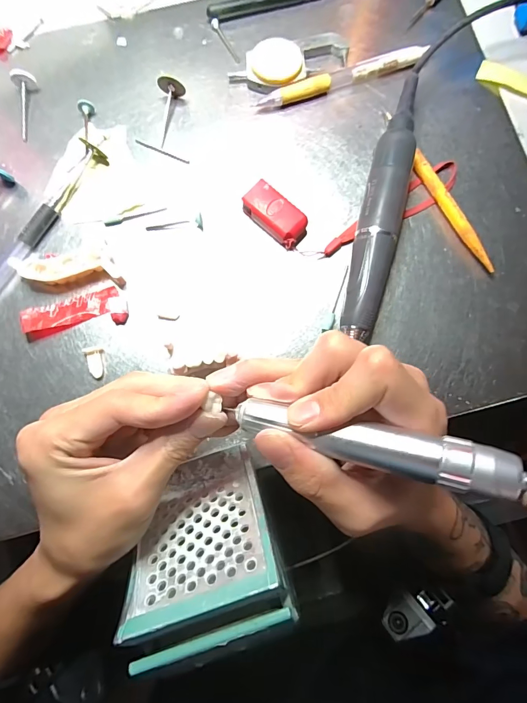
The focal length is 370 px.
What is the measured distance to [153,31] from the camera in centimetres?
29.4

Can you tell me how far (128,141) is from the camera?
0.27 metres

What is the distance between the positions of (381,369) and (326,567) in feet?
0.88

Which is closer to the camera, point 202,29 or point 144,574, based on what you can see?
point 144,574

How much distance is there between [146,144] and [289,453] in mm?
246

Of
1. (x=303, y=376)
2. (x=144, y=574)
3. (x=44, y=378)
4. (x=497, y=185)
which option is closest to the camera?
(x=303, y=376)

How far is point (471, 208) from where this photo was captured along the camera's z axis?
26.6 cm

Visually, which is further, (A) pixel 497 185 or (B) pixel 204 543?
(A) pixel 497 185

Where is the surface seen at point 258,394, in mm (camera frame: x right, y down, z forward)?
(-2, 20, 172)

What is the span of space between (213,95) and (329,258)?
15.7 cm

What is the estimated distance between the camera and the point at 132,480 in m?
0.17

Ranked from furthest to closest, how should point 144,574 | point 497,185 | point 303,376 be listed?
1. point 497,185
2. point 144,574
3. point 303,376

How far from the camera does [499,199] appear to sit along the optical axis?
268 mm

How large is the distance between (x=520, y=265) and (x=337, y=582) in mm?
298

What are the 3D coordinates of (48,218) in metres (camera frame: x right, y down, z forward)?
(-0.146, -0.090, 0.250)

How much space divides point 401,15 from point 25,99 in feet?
0.98

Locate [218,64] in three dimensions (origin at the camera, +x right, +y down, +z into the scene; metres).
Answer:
(-0.035, -0.222, 0.286)

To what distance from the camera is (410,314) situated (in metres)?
0.25

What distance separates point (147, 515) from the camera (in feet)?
0.57

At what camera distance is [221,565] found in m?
0.18

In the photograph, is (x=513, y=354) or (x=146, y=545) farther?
(x=513, y=354)

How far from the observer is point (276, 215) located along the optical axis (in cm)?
24.3
